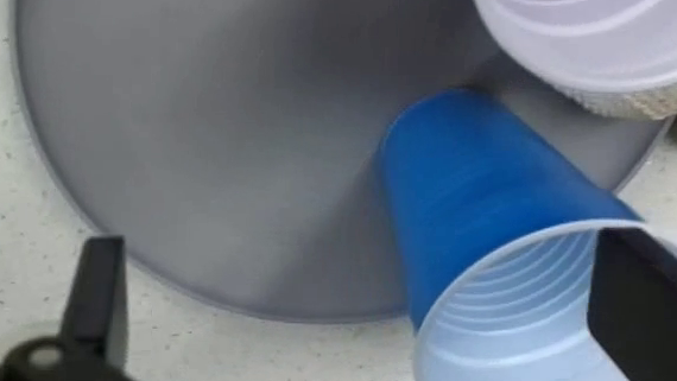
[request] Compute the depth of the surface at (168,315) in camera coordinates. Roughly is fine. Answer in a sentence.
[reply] The surface at (168,315) is at a depth of 40 cm.
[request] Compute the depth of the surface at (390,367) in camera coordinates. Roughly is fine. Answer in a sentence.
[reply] The surface at (390,367) is at a depth of 44 cm.
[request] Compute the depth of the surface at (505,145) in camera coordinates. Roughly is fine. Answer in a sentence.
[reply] The surface at (505,145) is at a depth of 31 cm.
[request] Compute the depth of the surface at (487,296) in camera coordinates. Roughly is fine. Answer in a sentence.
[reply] The surface at (487,296) is at a depth of 35 cm.
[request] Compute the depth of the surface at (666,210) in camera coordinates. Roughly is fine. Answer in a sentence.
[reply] The surface at (666,210) is at a depth of 42 cm.
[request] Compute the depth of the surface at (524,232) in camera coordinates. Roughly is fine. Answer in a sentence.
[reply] The surface at (524,232) is at a depth of 26 cm.
